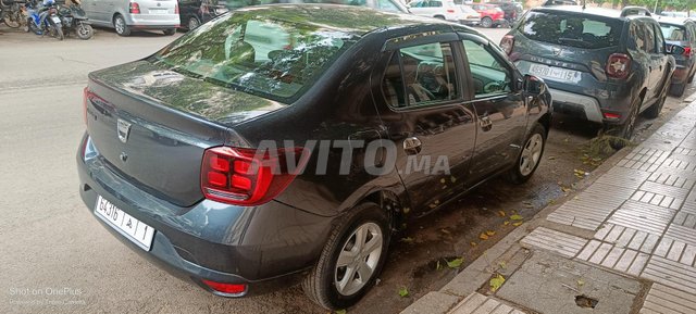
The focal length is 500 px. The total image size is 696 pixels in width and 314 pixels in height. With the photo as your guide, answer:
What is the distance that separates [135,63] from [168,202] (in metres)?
1.28

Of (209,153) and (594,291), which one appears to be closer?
(209,153)

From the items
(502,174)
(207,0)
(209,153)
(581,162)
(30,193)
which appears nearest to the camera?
(209,153)

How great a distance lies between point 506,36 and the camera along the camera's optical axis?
6.96 metres

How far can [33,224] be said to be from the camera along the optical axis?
3.51 meters

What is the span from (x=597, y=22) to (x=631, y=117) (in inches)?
53.4

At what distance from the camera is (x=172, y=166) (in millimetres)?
2324

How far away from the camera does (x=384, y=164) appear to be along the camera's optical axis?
2781 millimetres

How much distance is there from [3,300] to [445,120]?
2.77 metres

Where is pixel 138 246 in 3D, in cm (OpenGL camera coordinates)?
(-104, -44, -249)

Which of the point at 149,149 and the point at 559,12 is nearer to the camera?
the point at 149,149

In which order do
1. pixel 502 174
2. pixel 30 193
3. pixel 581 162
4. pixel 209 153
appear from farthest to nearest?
pixel 581 162, pixel 502 174, pixel 30 193, pixel 209 153

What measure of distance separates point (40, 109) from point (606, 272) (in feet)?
20.8

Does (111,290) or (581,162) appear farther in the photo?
(581,162)

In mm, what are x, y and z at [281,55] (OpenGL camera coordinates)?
(-393, 594, -2939)

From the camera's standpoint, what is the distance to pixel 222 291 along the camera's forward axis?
2348 millimetres

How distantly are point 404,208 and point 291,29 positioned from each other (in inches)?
52.0

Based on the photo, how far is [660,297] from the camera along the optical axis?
2984 millimetres

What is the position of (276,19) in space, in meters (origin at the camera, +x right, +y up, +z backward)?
(-0.47, 0.91, -3.30)

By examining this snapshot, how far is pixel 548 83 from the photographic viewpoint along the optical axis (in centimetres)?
638

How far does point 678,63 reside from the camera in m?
10.3

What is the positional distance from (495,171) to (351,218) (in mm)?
2053

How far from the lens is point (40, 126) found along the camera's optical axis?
5.50 meters
